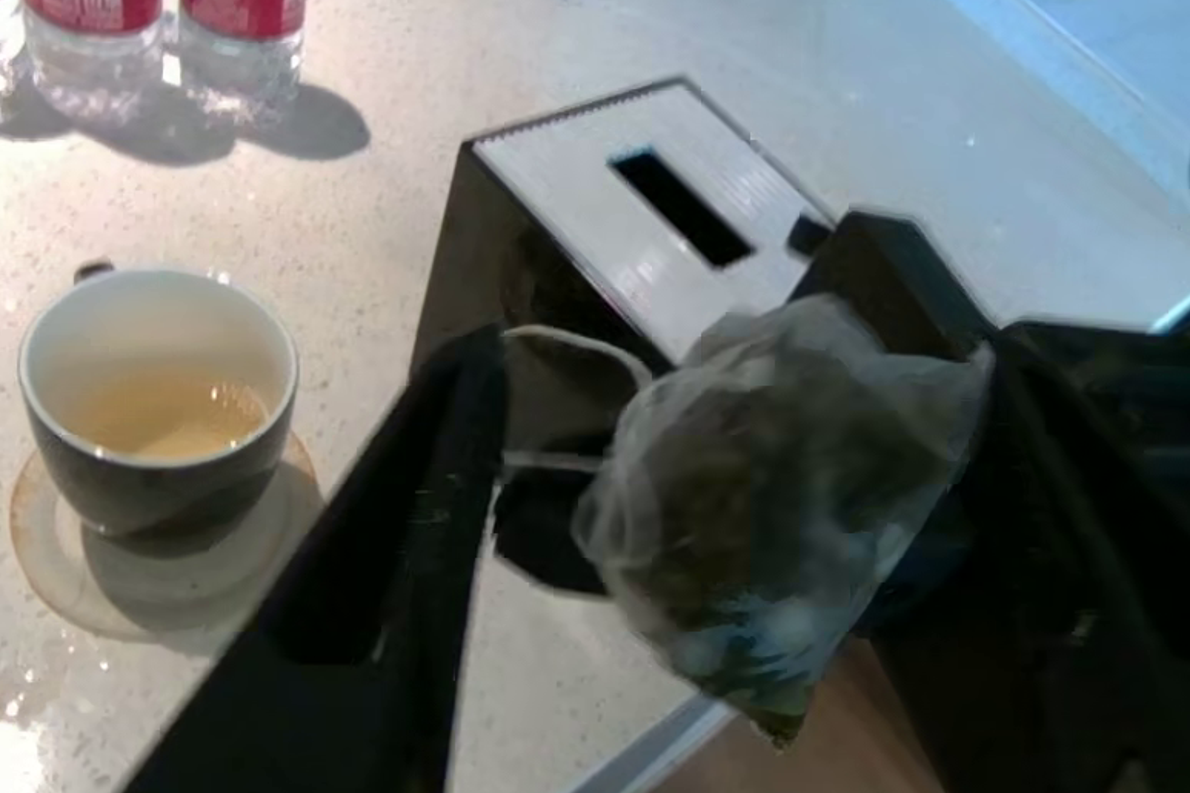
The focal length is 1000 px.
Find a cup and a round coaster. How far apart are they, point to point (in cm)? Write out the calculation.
Cup: pixel (142, 331), depth ≈ 38.9 cm
Round coaster: pixel (129, 592), depth ≈ 40.4 cm
Difference in the image plane ≈ 10.6 cm
Depth difference = 40.4 − 38.9 = 1.5 cm
Total distance = √(difference in the image plane² + depth difference²) = √(10.6² + 1.5²) = 10.7 cm
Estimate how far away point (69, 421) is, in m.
0.371
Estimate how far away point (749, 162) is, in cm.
44.8
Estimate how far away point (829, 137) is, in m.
0.757
